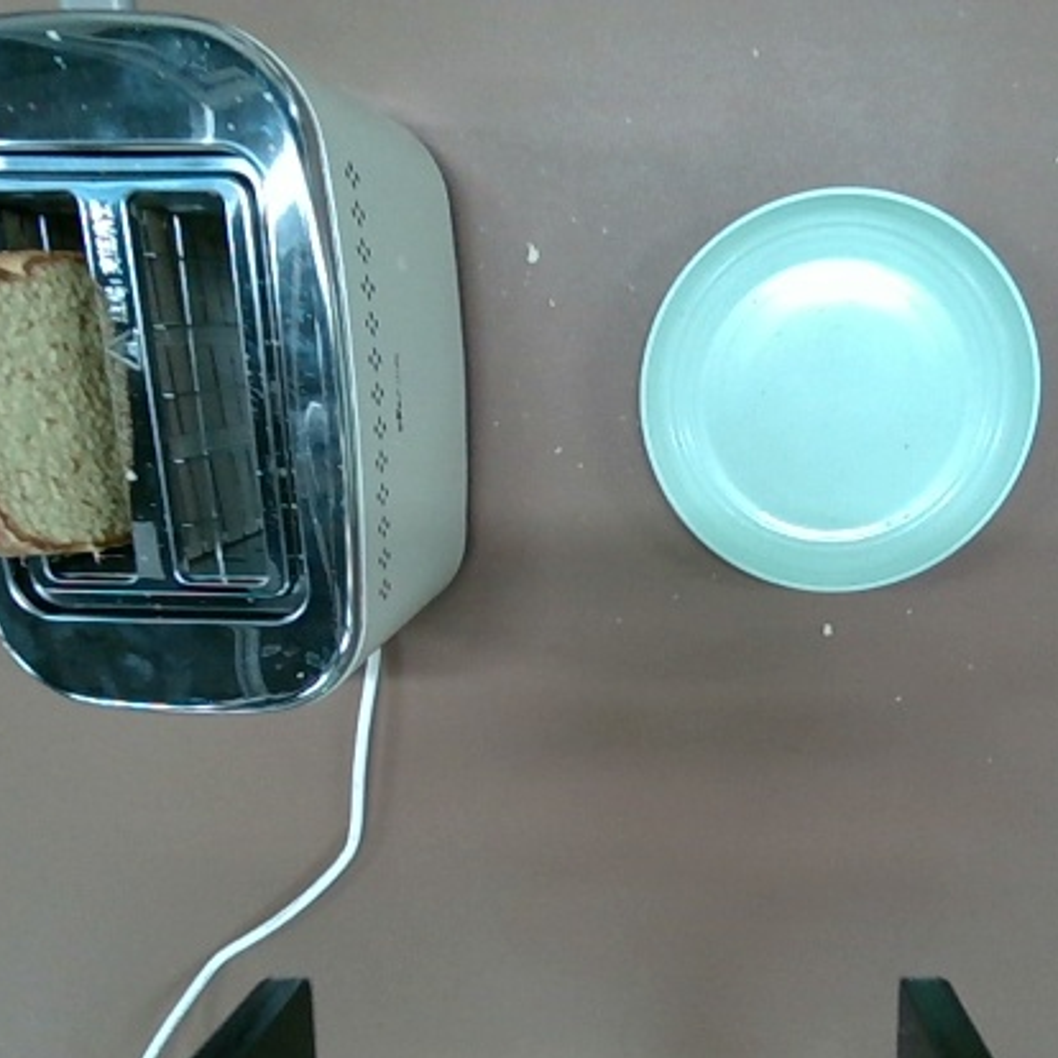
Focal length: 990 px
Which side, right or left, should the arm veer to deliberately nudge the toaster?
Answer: left
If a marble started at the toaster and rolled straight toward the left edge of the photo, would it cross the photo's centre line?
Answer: no
